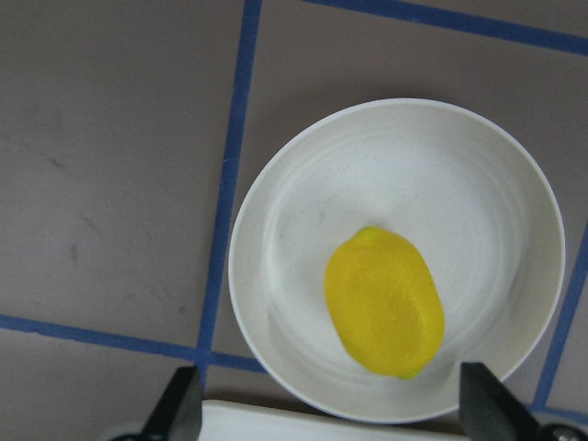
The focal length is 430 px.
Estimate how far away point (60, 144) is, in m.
0.27
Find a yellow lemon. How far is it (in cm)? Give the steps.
Position in the image: (380, 293)
Edges: (352, 236), (417, 373)
Apparent span = √((417 - 352)² + (373 - 236)²) = 152 px
Real span ≈ 8.1 cm
Distance from the camera = focal length × real span / apparent span = 430 × 8.1 / 152 = 22.9 cm
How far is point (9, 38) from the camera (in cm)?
25.4
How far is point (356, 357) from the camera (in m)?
0.23
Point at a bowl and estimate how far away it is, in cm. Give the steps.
Position in the image: (419, 169)
Edges: (251, 347), (541, 171)
Apparent span = √((541 - 251)² + (347 - 171)²) = 339 px
Real span ≈ 19.8 cm
Distance from the camera = focal length × real span / apparent span = 430 × 19.8 / 339 = 25.1 cm
